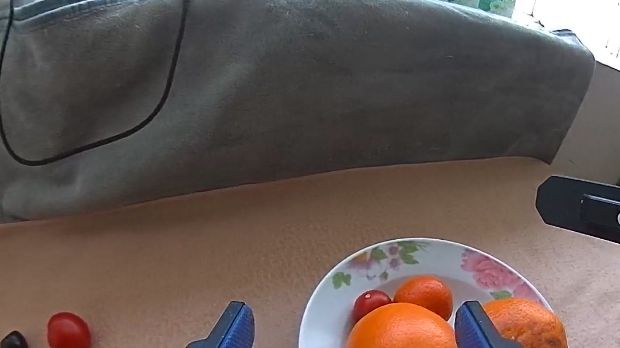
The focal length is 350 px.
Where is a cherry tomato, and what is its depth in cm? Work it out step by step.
Pixel: (363, 300)
Opposite edges: (352, 311), (385, 293)
Size in the image = √((385 − 352)² + (311 − 293)²) = 38 px
Real size ≈ 2.4 cm
Distance from the camera = focal length × real size ÷ size in the image = 350 × 2.4 ÷ 38 = 22.1 cm
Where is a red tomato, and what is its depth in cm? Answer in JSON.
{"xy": [67, 331], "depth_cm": 16.4}
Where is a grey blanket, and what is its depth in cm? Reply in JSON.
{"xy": [296, 78], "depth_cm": 25.8}
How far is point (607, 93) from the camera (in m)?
0.45
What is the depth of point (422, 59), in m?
0.30
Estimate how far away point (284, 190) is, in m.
0.33
